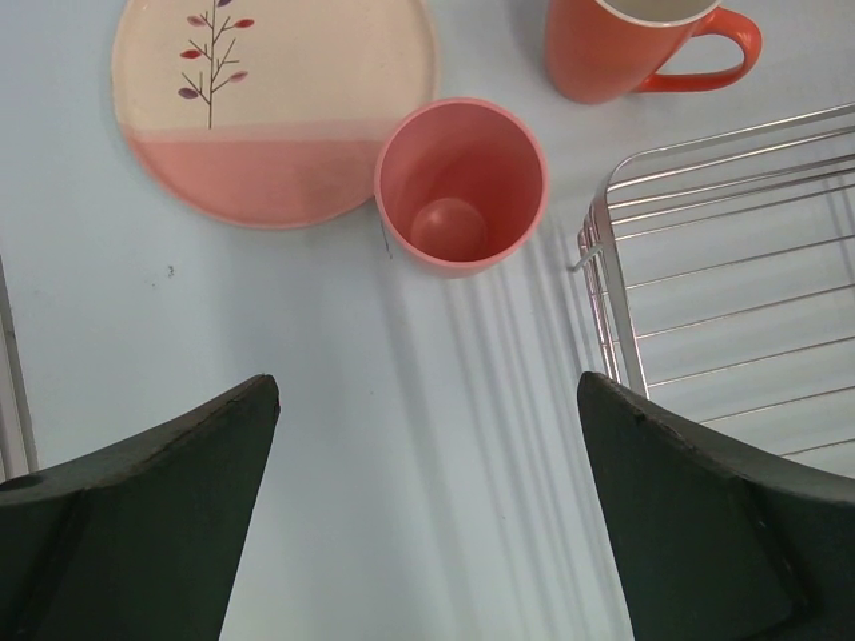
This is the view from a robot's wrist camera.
Is the orange mug at 607,46 leftwards compared to the claw? Answer yes or no.
=> no
Quick one: fingertip distance to the pink cup at 461,167? Round it. Reply in plain English.
=> The straight-line distance between the gripper tips and the pink cup at 461,167 is 0.18 metres.
L/R offset to the plate at 259,107 from the tips? Round it. Reply in plain English.
=> The off-center distance of the plate at 259,107 from the gripper centerline is 0.11 metres to the left.
